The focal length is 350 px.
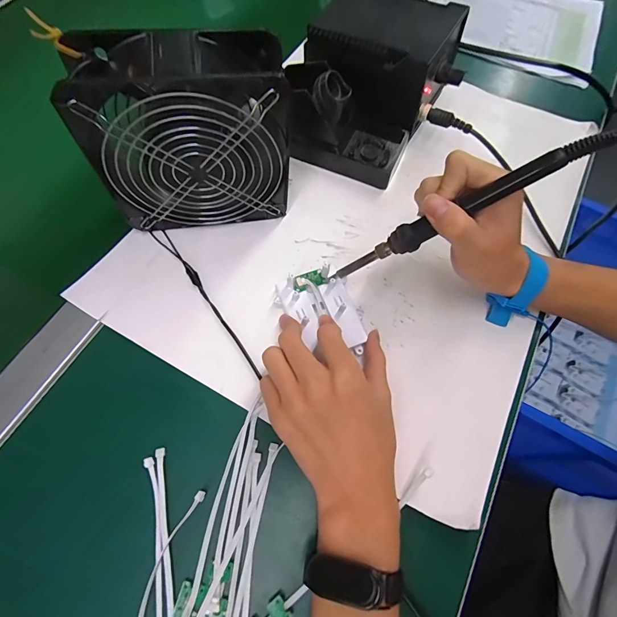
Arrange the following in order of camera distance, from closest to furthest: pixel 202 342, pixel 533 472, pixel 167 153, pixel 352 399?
pixel 352 399 → pixel 167 153 → pixel 202 342 → pixel 533 472

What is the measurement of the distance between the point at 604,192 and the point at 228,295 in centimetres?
175.6

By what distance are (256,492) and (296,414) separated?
7.6cm

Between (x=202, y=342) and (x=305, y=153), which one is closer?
(x=202, y=342)

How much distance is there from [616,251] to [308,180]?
577 millimetres

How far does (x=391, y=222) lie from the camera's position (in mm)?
370

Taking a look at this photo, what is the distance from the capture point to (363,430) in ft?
0.785

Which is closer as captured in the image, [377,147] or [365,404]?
[365,404]

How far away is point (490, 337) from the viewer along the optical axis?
1.063 feet

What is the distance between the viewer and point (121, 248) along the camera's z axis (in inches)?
13.15

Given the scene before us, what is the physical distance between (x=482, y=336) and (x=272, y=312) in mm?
194

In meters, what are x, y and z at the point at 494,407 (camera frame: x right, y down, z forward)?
(0.158, 0.084, 0.299)

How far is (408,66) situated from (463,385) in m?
0.309

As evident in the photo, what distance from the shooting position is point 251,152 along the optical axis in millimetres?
277

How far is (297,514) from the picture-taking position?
0.869 ft

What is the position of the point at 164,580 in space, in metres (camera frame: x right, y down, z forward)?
(-0.098, 0.186, 0.242)

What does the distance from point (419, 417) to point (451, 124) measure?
0.311 meters

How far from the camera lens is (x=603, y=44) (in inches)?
19.92

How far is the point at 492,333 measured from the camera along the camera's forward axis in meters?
0.325

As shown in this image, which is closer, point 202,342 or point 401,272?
point 202,342

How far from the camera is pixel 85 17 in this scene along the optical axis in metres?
0.566

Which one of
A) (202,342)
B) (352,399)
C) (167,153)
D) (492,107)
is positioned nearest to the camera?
(352,399)

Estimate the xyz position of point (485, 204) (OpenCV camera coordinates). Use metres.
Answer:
(0.123, -0.073, 0.246)
